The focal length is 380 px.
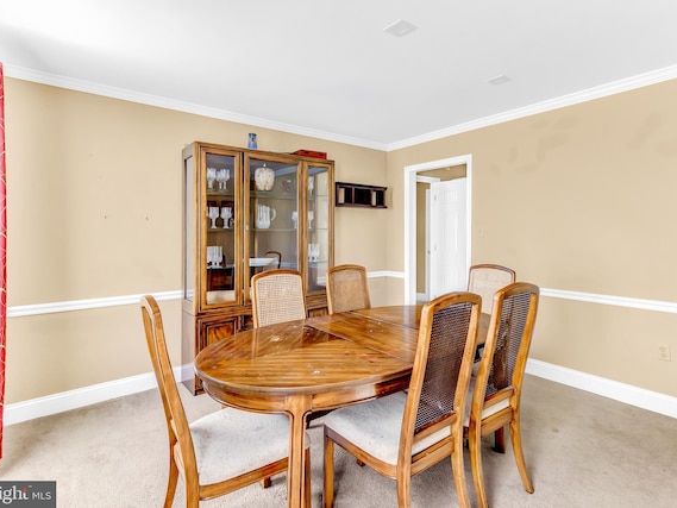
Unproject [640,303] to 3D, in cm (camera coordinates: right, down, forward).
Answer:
(232, 38, 280)

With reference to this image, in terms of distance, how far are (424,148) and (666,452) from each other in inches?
136

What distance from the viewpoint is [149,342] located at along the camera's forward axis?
1505 millimetres

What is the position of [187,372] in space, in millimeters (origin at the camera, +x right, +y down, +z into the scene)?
(-1287, 1020, 3301)

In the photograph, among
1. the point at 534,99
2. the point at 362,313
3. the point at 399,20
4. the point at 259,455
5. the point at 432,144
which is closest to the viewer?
the point at 259,455

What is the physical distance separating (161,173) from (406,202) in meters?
2.76

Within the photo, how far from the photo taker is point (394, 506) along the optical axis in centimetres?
182

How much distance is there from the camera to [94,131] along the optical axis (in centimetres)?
303

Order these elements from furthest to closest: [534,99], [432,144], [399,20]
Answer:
[432,144] → [534,99] → [399,20]

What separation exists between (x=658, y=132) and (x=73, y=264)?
177 inches

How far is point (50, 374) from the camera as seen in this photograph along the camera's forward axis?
2880 mm

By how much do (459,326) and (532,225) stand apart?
7.92 feet

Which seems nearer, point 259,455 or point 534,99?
point 259,455

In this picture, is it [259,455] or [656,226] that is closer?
[259,455]

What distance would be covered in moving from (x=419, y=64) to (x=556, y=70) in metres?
1.01

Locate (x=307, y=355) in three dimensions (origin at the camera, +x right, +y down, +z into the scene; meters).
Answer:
(-0.14, 0.47, 1.75)

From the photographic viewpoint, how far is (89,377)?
3.04 meters

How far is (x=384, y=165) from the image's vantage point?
16.3ft

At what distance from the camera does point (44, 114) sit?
2.84m

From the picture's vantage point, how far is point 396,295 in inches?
192

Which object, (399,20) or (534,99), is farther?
(534,99)

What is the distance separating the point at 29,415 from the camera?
2.79m

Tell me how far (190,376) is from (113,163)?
72.5 inches
